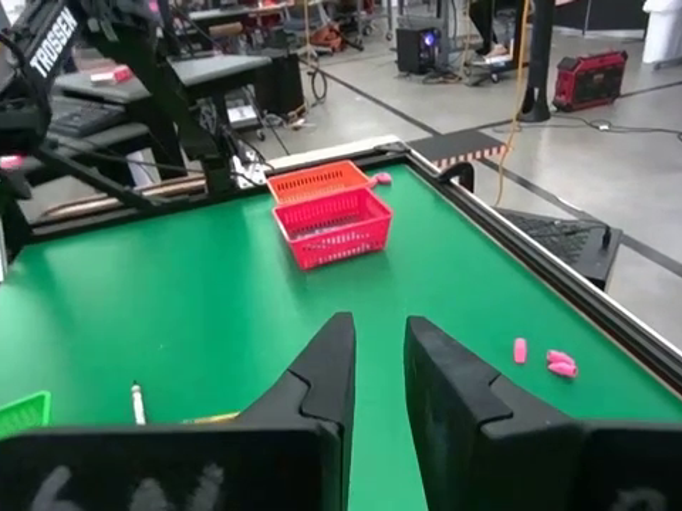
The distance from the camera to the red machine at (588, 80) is 339.4 centimeters.
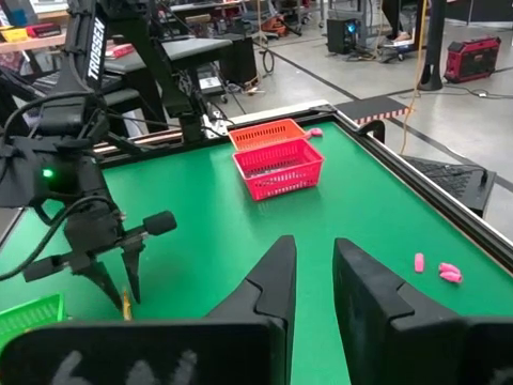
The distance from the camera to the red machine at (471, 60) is 339.7 centimeters.
